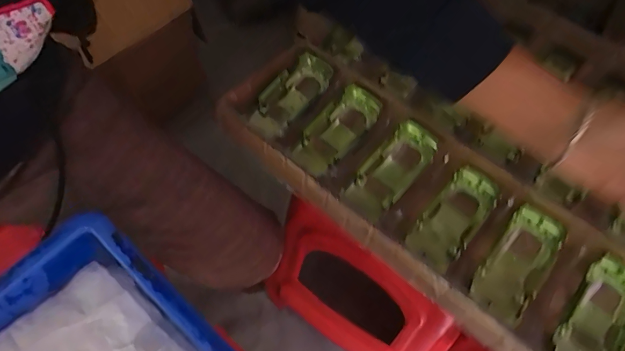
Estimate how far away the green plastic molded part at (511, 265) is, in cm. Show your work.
Opposite edges: (550, 217), (487, 312)
True span ≈ 11.8 cm
Span in pixels = √((550 - 487)² + (312 - 217)²) = 114 px
Focal length ≈ 420 px
Distance from the camera = focal length · true span / span in pixels = 420 · 11.8 / 114 = 43.5 cm
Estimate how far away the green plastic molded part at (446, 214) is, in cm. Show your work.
Opposite edges: (487, 177), (422, 258)
True span ≈ 11.3 cm
Span in pixels = √((487 - 422)² + (258 - 177)²) = 104 px
Distance from the camera = focal length · true span / span in pixels = 420 · 11.3 / 104 = 45.6 cm
